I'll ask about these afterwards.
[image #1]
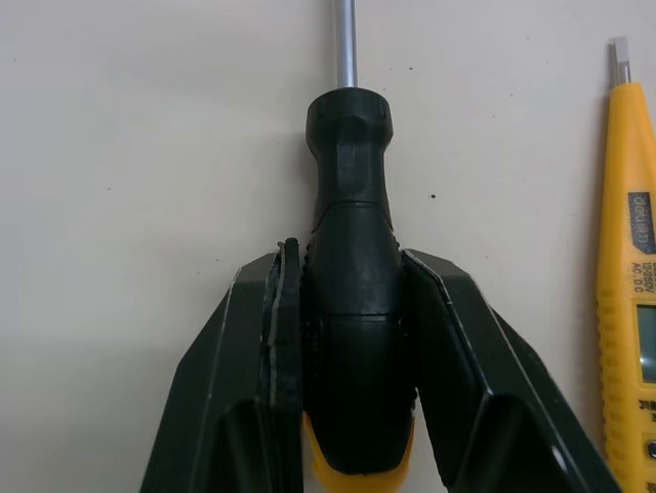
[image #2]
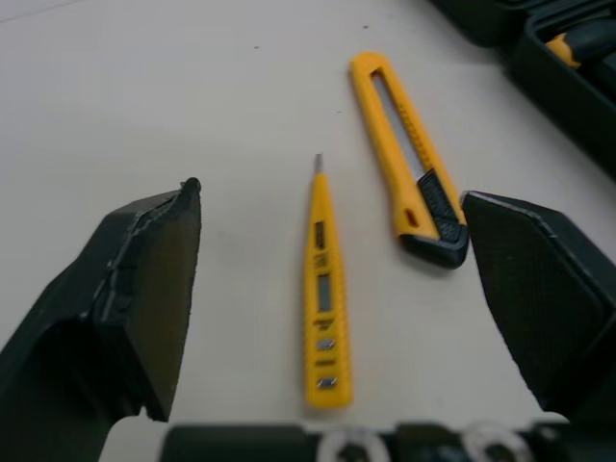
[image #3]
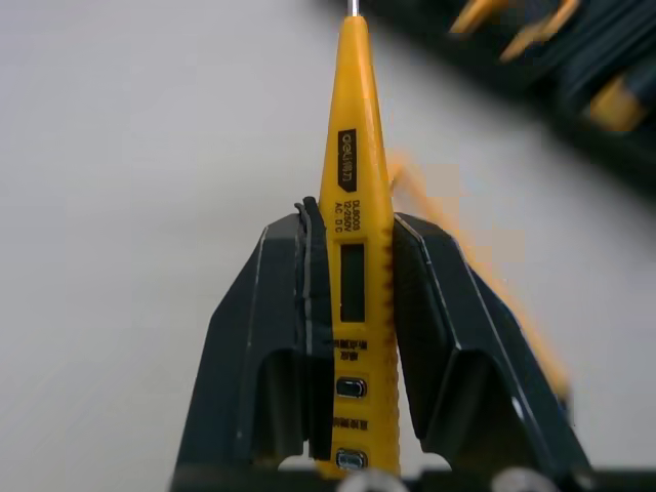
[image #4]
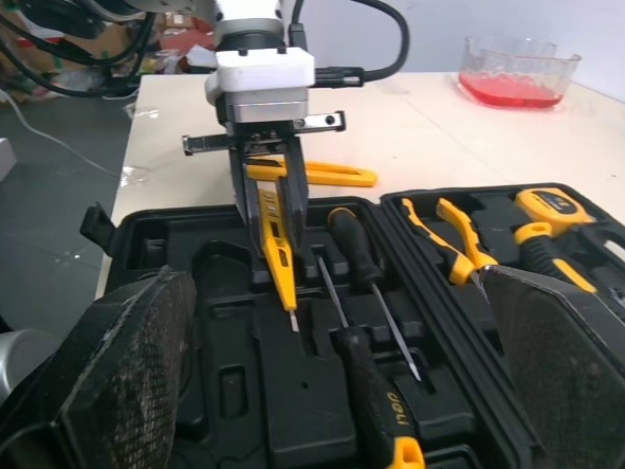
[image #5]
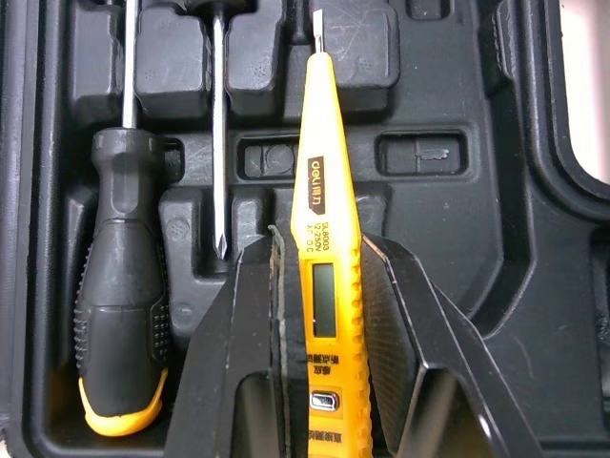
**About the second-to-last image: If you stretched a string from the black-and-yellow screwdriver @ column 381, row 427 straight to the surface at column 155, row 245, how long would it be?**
20.7 centimeters.

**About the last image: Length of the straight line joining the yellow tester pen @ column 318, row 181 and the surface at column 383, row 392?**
5.3 centimeters.

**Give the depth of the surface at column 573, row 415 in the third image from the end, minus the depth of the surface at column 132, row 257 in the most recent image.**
5.0 centimeters.

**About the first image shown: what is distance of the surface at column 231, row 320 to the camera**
6.5 centimeters.

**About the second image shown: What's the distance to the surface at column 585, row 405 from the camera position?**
6.0 centimeters.

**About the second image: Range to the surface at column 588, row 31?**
22.3 centimeters.

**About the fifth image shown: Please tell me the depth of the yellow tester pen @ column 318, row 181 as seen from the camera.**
9.9 centimeters.

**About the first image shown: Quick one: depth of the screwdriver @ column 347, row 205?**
9.0 centimeters.

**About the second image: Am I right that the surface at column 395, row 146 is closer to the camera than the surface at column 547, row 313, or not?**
No.

